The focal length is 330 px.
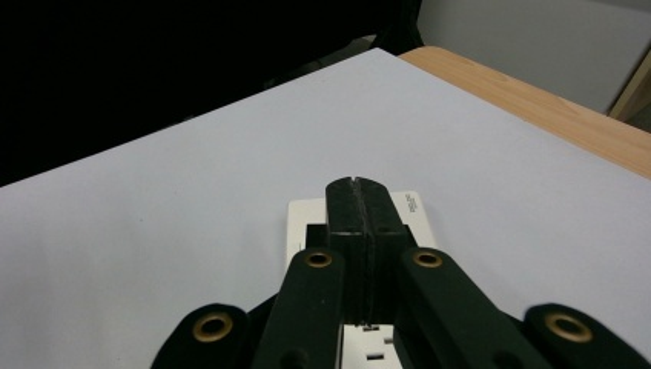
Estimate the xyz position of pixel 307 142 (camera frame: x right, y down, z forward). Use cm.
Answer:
(-1.5, -3.8, 30.1)

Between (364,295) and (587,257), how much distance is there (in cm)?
19.7

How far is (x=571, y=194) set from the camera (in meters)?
0.238

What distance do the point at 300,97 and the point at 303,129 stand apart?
0.057 meters

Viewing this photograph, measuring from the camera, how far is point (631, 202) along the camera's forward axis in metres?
0.230

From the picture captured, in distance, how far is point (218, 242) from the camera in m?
0.230

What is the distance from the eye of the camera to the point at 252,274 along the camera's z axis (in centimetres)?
21.0

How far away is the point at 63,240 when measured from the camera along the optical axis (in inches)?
9.42

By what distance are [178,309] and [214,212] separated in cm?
7.5

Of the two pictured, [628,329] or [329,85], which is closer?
[628,329]

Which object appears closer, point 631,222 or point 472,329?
point 472,329

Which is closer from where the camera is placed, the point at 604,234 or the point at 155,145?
the point at 604,234

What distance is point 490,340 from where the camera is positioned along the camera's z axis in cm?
4.9

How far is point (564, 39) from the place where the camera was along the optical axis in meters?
1.139

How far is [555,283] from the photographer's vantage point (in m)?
0.192

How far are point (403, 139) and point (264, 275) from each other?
168 mm

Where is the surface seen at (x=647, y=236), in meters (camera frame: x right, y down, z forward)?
(0.204, 0.033, 0.210)
